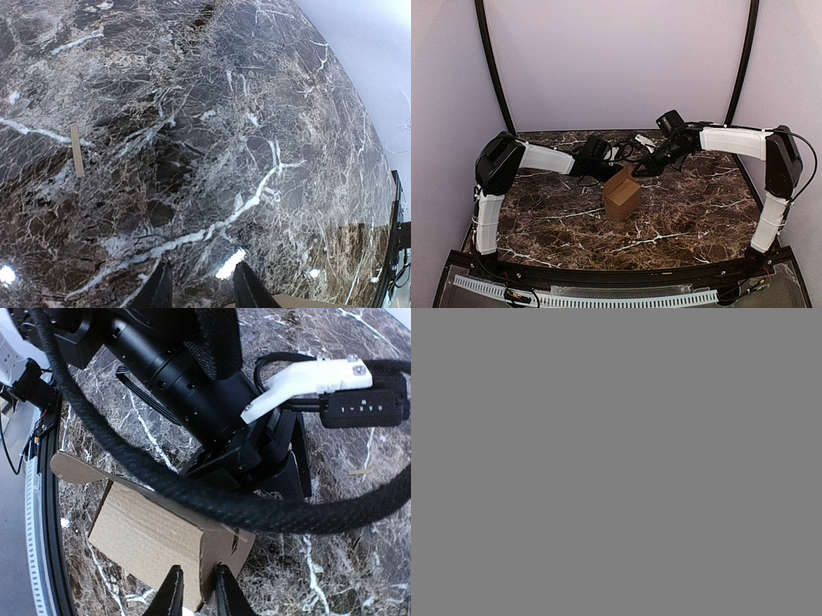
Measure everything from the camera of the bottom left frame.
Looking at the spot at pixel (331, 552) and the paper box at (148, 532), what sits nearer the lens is the paper box at (148, 532).
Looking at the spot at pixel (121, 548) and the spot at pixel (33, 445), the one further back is the spot at pixel (33, 445).
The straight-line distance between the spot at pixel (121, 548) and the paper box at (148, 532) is 3 centimeters.
